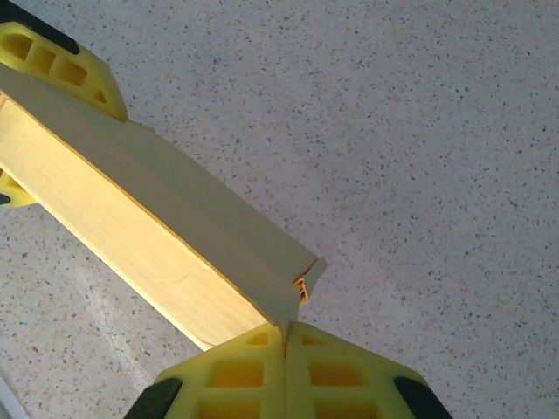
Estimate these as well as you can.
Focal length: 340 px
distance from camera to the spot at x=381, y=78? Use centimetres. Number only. 29.8
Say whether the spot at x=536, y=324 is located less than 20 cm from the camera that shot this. No
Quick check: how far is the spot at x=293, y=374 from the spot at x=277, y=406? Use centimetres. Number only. 1.0
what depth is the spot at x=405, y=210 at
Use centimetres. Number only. 28.9
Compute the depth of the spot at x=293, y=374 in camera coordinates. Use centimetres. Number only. 6.5
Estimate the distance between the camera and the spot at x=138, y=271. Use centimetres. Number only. 12.4
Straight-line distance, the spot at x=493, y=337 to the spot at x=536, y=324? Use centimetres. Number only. 4.0
